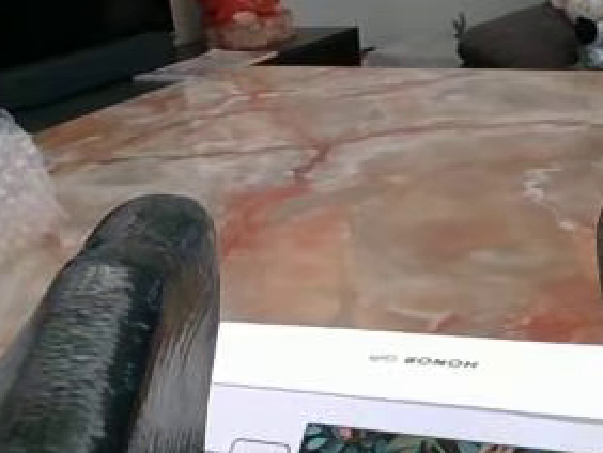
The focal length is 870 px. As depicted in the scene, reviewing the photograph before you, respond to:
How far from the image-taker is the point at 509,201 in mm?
521

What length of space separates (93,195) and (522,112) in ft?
1.132

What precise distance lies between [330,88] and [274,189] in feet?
0.933

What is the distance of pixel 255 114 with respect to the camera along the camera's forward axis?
2.626ft

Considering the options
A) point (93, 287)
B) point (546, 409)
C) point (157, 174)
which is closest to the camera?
point (93, 287)

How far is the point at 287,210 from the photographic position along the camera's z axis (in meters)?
0.550

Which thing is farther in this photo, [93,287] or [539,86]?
[539,86]

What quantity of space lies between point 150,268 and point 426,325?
12.78 inches

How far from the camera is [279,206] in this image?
0.561 metres

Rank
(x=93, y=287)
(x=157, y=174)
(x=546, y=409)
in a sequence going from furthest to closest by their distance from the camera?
1. (x=157, y=174)
2. (x=546, y=409)
3. (x=93, y=287)

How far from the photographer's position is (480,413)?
257mm

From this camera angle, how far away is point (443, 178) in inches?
22.71

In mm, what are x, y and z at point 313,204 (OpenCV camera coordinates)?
(8, -14, 557)

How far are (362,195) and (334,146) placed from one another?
0.121 metres

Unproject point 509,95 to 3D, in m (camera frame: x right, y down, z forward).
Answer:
(0.182, -0.115, 0.763)

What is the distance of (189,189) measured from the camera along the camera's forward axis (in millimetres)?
616

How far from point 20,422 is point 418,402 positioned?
22.0 cm

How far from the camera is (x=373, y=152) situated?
647 mm

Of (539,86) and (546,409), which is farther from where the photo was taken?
(539,86)

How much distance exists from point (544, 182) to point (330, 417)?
1.057 ft

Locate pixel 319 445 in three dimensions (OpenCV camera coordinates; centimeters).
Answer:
(0.6, 6.8, 26.6)

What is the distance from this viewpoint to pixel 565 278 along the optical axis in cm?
41.7
